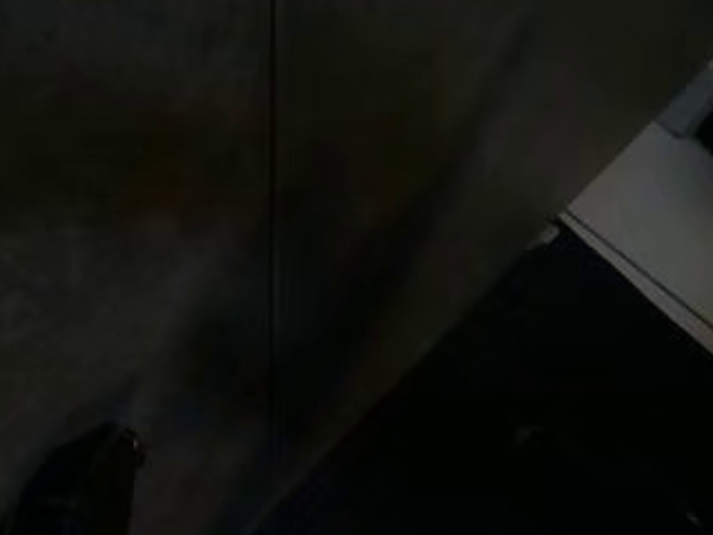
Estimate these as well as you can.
### From this vantage point, how far off is the spot at <662, 299>? (in cm)
Approx. 87.0cm

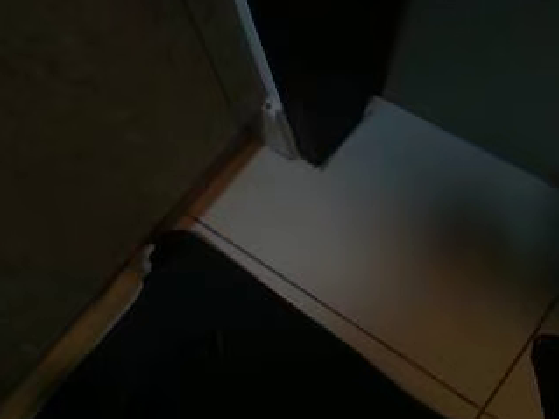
### From this vantage point, how far off is the spot at <174, 297>? (in cm)
Approx. 87.2cm

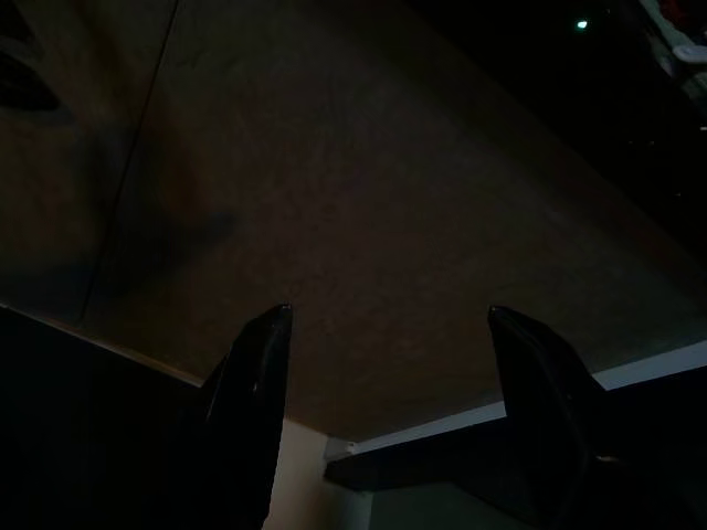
### From this vantage point, how far off is the spot at <519, 193>? (in cm)
Approx. 35.6cm

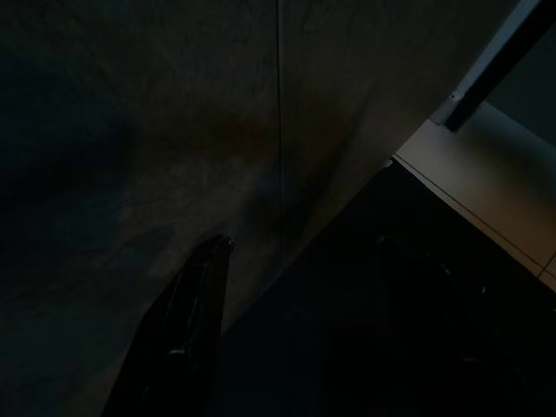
### From this vantage point, how far off is the spot at <264, 119>? (in cm)
Approx. 22.3cm

